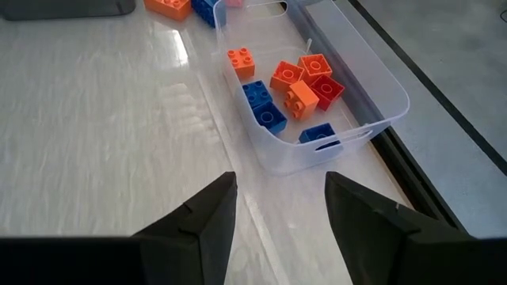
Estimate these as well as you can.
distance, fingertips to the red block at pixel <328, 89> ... 233 mm
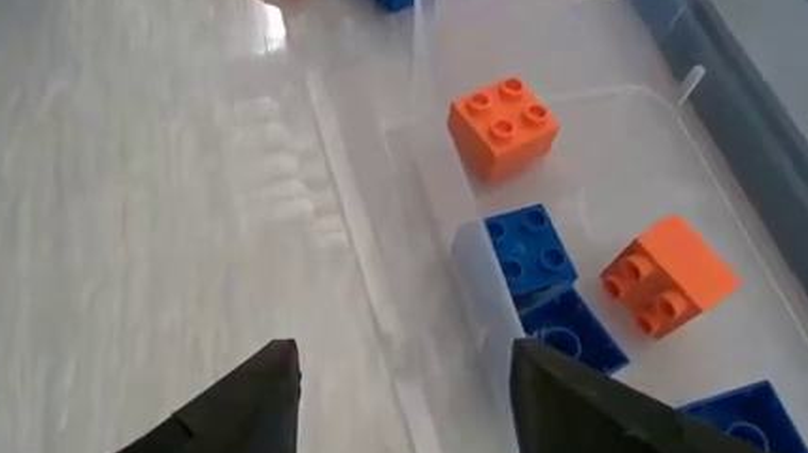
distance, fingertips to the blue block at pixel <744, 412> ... 148 mm
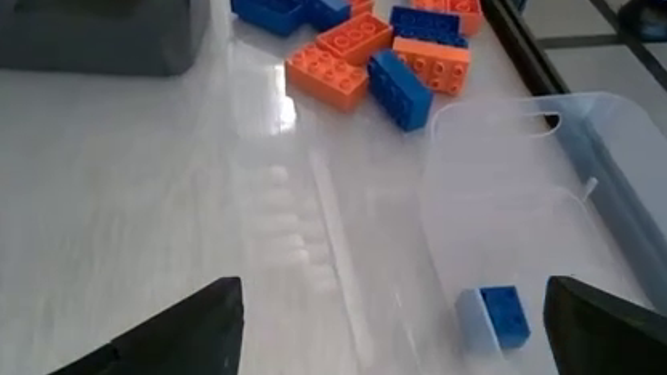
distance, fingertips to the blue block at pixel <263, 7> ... 421 mm
